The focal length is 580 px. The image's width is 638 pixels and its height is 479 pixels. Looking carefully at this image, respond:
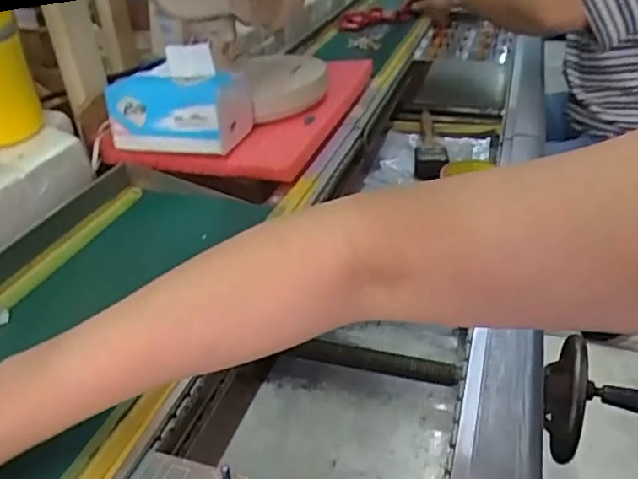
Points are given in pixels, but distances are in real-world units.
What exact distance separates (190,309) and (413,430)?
0.854ft

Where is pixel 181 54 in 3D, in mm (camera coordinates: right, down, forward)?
(-155, -209, 649)

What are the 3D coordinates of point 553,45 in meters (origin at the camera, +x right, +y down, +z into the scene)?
(0.453, -0.375, 1.115)

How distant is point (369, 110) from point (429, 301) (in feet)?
1.631

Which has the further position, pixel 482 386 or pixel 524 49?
pixel 524 49

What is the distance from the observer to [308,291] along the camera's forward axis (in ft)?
1.018

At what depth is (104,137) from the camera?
0.644 m

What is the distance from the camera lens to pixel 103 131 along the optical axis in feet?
2.110

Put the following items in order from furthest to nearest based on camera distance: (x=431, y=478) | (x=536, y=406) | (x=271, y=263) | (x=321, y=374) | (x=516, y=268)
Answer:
(x=321, y=374) → (x=431, y=478) → (x=536, y=406) → (x=271, y=263) → (x=516, y=268)

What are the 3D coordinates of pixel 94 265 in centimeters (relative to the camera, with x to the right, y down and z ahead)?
(-21.1, 2.4, 54.0)

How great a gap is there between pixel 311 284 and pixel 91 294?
0.987 feet

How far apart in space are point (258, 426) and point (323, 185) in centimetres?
25.9

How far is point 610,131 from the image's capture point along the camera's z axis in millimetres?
893

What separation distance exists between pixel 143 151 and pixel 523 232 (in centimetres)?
45.5

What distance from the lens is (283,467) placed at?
464 millimetres

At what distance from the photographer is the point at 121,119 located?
2.021 ft

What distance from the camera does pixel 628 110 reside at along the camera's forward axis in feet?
2.830

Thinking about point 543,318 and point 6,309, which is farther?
point 6,309

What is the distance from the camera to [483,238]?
0.937ft

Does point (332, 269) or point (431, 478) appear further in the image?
point (431, 478)

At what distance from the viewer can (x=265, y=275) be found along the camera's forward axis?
12.25 inches

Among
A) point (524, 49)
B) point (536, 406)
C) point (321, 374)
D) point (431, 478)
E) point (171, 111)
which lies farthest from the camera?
point (524, 49)

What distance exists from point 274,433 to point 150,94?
363 mm
